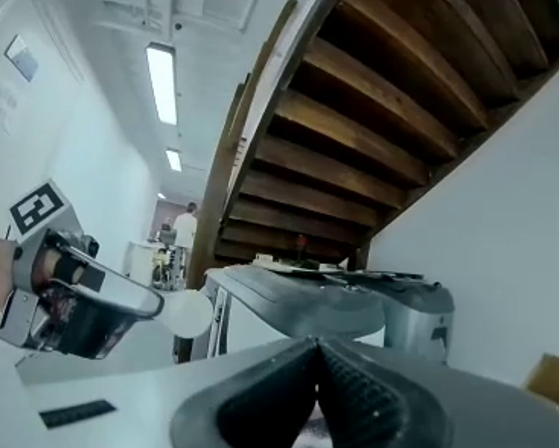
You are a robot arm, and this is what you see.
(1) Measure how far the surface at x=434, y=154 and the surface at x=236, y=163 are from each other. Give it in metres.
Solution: 1.36
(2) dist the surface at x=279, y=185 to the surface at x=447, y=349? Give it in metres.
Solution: 1.41
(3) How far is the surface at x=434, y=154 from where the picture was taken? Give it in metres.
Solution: 1.27
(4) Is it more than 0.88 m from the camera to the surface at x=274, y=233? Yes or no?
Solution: yes
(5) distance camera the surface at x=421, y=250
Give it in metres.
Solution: 1.41
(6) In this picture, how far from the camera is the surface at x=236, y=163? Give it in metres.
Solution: 1.61
